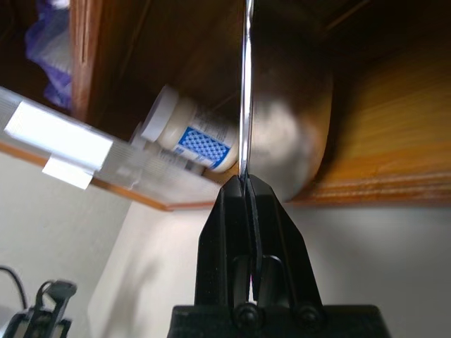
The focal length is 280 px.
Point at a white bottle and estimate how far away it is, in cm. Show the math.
Pixel: (184, 128)
Edge pixels: (181, 156), (206, 111)
Size in pixels = √((206 - 181)² + (156 - 111)²) = 51 px
Real size ≈ 5.4 cm
Distance = focal length · real size / size in pixels = 280 · 5.4 / 51 = 29.6 cm
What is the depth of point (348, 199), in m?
0.161
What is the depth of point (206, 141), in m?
0.294
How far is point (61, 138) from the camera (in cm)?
19.3
